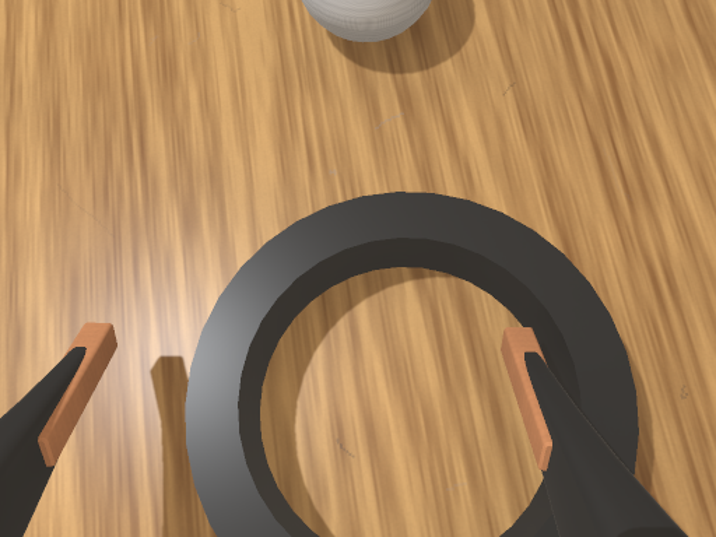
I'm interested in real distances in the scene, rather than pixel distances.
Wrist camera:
The distance from pixel x=256, y=287 to pixel x=203, y=118 is 7 cm.
The distance from pixel x=130, y=190 to pixel x=290, y=169 is 5 cm.
The distance from pixel x=581, y=188 to pixel x=471, y=60 is 5 cm.
The camera is separated from pixel x=256, y=287 by 15 cm.
From where the picture was taken, pixel x=203, y=118 is about 19 cm away.
In camera coordinates, pixel x=290, y=169 has a depth of 18 cm.
Of the two, pixel x=452, y=224 and pixel x=471, y=60, the farther is pixel x=471, y=60.
